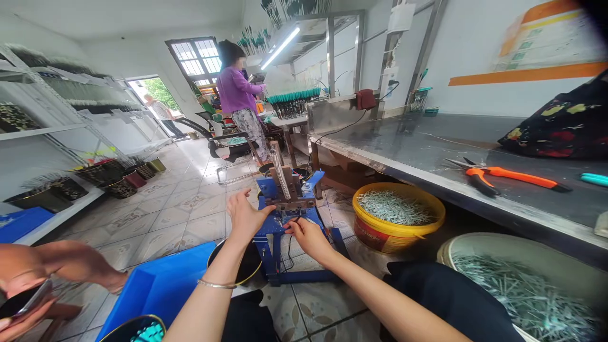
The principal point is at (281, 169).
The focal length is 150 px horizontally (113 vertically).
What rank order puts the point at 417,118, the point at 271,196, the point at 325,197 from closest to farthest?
the point at 271,196, the point at 417,118, the point at 325,197

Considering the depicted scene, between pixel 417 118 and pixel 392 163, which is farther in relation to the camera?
pixel 417 118

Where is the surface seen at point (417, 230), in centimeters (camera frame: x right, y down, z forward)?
(49.3, 29.4, 54.8)

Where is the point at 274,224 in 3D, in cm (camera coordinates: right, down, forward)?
(-2.2, 23.1, 47.7)

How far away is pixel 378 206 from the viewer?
64.9 cm

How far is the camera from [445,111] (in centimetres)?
80.4

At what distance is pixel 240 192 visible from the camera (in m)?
0.350

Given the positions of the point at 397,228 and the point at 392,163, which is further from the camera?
the point at 397,228

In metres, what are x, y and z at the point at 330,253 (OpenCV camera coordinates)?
(0.091, 0.209, 0.283)

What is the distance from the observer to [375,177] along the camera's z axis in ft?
3.810

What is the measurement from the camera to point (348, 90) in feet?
3.965

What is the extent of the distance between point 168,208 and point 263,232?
5.185 feet

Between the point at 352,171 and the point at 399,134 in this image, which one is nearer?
the point at 399,134

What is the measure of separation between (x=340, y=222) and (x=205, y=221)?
41.20 inches

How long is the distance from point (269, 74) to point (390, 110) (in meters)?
0.921

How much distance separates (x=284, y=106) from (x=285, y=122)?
0.836ft

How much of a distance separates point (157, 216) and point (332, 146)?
5.877ft

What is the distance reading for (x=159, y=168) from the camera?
110.18 inches

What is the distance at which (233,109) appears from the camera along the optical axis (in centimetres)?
149.8

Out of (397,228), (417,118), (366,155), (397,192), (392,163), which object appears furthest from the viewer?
(417,118)

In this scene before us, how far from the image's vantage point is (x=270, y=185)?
37.6 centimetres

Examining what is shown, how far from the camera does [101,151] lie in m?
2.267

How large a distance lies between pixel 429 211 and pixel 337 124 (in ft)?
2.248
